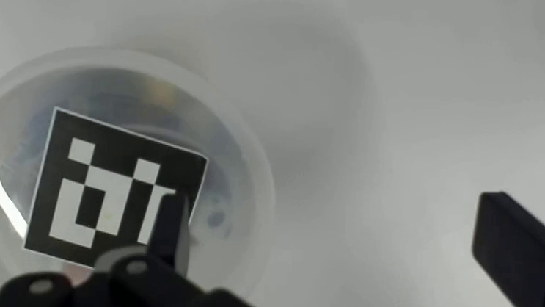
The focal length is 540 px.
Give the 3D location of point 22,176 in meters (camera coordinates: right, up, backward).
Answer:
(-0.094, -0.009, -0.195)

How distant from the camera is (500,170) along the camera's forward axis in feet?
0.954

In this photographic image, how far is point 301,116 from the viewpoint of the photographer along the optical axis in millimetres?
270

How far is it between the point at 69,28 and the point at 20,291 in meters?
0.171

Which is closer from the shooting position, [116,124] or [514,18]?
[116,124]

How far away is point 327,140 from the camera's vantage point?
0.276 m

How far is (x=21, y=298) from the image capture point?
101mm

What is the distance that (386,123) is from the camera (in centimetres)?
27.6

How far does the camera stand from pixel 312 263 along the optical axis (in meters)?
0.302

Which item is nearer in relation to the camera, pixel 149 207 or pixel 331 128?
pixel 149 207

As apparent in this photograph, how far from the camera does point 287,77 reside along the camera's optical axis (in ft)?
0.860

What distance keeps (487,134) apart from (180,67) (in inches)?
6.25

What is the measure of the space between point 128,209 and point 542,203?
0.733 ft

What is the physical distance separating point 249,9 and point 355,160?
0.094 meters

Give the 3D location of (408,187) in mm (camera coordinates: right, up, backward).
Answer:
(71, -18, -290)

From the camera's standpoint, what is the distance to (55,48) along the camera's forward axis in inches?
9.69

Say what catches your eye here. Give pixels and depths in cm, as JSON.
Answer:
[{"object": "lid", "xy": [104, 167], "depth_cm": 18.7}]

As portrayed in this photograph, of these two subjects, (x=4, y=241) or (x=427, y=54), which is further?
(x=427, y=54)
